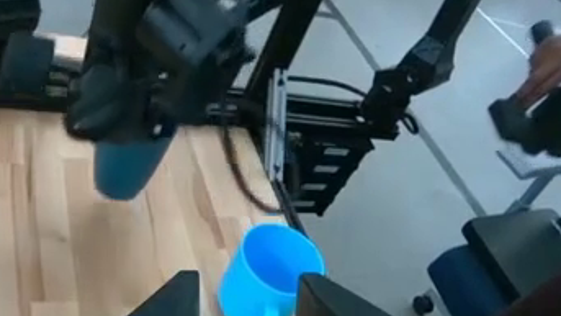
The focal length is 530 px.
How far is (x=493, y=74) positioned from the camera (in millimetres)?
3973

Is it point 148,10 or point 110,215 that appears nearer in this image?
point 148,10

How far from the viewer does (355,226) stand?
84.70 inches

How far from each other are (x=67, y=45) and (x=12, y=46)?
34.6 cm

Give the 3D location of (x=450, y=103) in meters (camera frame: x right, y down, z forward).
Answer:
(0.985, -0.310, 3.343)

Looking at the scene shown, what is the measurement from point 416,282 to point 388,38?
1.983 metres

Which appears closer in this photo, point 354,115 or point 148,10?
point 148,10

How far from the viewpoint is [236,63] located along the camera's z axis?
40.3cm

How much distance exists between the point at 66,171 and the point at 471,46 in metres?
4.062

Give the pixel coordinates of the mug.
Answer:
(265, 279)

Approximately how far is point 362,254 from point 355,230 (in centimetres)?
12.2

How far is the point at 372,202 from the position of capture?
231.8 cm

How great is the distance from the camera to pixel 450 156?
287.4 cm

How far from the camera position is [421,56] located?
837 millimetres

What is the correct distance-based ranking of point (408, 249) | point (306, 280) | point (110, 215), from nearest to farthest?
1. point (306, 280)
2. point (110, 215)
3. point (408, 249)

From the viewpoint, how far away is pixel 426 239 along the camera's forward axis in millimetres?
2276

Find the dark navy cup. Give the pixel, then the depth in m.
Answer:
(130, 162), 0.477 m

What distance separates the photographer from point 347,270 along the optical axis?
6.396 feet

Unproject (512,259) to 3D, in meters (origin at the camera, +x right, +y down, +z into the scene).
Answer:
(0.562, 0.253, 1.375)
